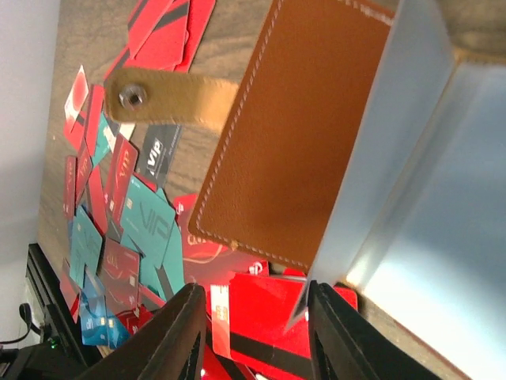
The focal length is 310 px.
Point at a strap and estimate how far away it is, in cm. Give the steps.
Position in the image: (175, 98)
Edge pixels: (167, 123), (172, 72)
Size in pixels = √((172 - 167)² + (123 - 72)²) = 51 px
True size ≈ 2.0 cm
Distance = focal length × true size / size in pixels = 310 × 2.0 / 51 = 12.2 cm
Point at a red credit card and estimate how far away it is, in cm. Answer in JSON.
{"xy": [123, 160], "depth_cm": 31.5}
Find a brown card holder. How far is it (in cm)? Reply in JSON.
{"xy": [266, 201], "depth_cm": 12.2}
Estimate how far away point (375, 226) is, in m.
0.135
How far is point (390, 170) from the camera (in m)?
0.118
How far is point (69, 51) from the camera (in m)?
0.469
